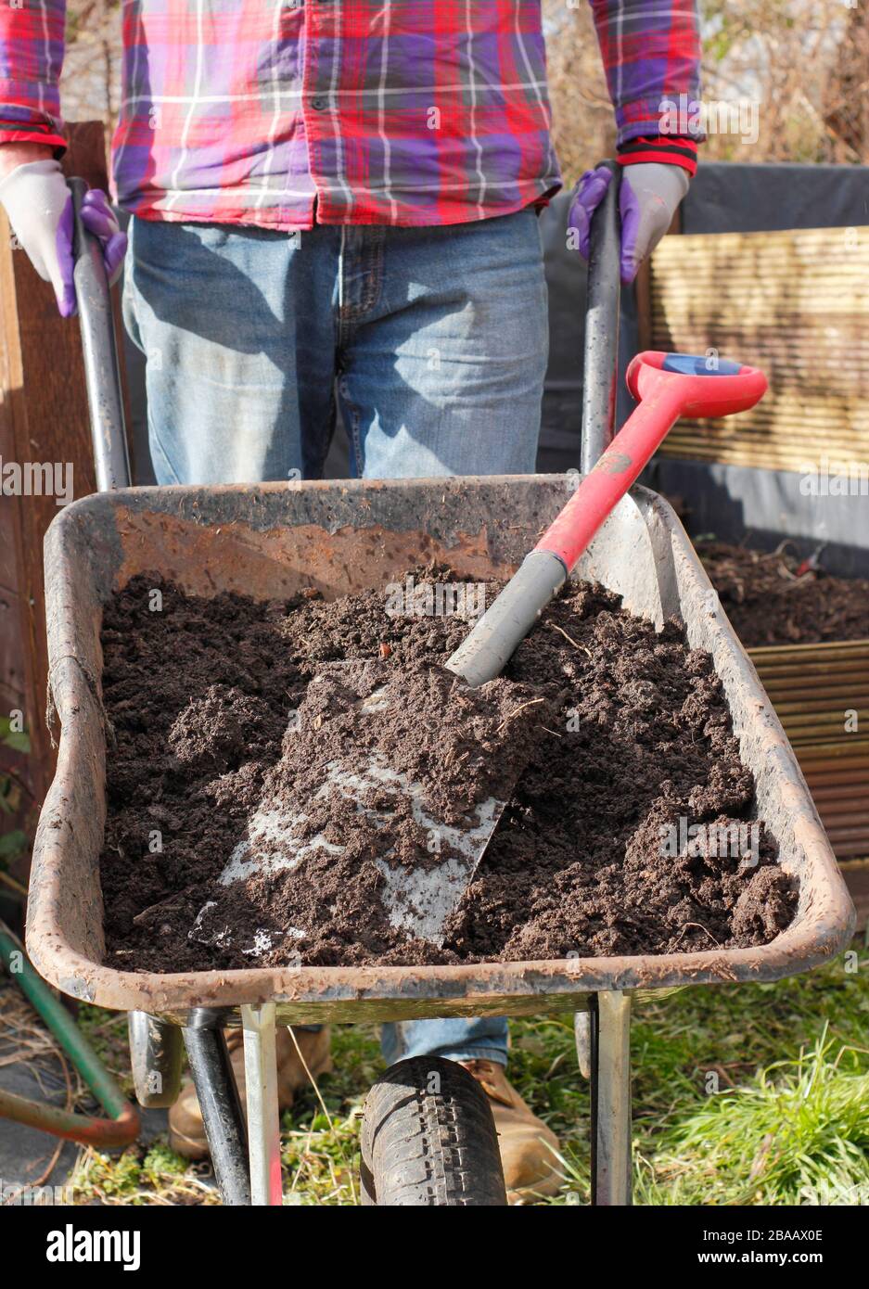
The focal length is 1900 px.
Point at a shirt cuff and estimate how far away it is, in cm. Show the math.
Position in the image: (660, 151)
Edge pixels: (618, 149), (696, 152)
Size in the image = √((696 - 618)² + (152 - 149)²) = 78 px
Physical size ≈ 7.6 cm
Distance from the camera = focal length · physical size / size in the image = 1900 · 7.6 / 78 = 185.1 cm
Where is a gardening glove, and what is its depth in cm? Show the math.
Position in the image: (634, 208)
Edge pixels: (578, 238), (687, 175)
Size in the image = √((687 - 578)² + (238 - 175)²) = 126 px
Physical size ≈ 11.9 cm
Distance from the camera = focal length · physical size / size in the image = 1900 · 11.9 / 126 = 179.4 cm
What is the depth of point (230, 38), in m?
1.737
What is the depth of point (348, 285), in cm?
176.3
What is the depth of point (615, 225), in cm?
175.7
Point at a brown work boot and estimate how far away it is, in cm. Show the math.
Position in the image: (285, 1083)
Edge pixels: (169, 1134), (329, 1033)
Size in the image = √((329 - 169)² + (1134 - 1033)²) = 189 px
Physical size ≈ 19.9 cm
Distance from the camera = focal length · physical size / size in the image = 1900 · 19.9 / 189 = 200.1 cm
